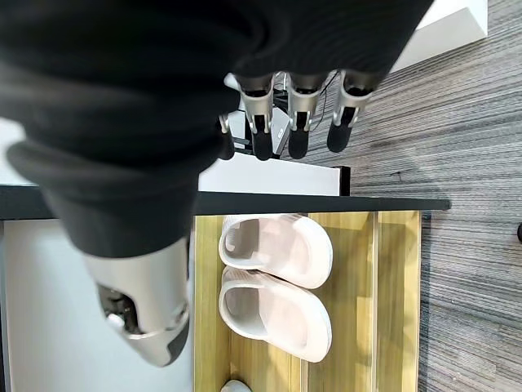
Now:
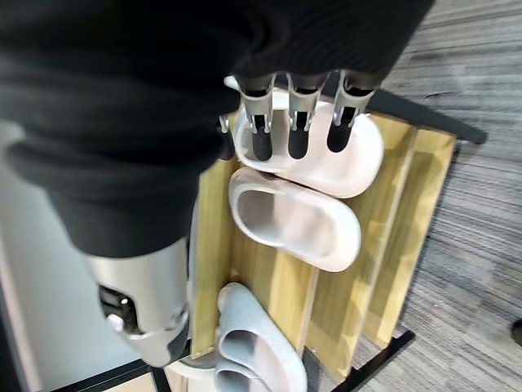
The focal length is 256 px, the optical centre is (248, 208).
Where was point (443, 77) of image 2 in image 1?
[400, 158]
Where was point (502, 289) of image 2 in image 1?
[512, 352]
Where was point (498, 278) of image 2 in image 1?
[505, 339]
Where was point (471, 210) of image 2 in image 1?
[457, 272]
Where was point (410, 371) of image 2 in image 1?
out of view
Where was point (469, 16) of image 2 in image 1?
[407, 109]
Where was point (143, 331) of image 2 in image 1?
on the gripper
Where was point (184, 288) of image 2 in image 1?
on the gripper
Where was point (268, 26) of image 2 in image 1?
on the gripper
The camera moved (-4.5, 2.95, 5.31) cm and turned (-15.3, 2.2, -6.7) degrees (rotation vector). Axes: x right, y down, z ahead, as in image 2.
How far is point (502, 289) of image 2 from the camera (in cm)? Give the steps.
In image 1: (512, 352)
Lens distortion: too large to triangulate
Depth ≈ 47.4 cm
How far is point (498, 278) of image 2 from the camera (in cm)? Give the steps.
In image 1: (505, 339)
Lens distortion: small
Without the rotation = (505, 339) rotated by (15.3, -2.2, 6.7) degrees = (451, 283)
Parallax in x = 451 - 498 = -47 px
Pixels from centre = 451 - 248 = 203 px
Depth = (focal length · move right - pixels from centre · move ahead) / parallax = (256 · (-4.5) - 203 · 5.31) / (-47) = (-1152 - 1077.93) / (-47) = -2229.93 / (-47) = 47.4 cm
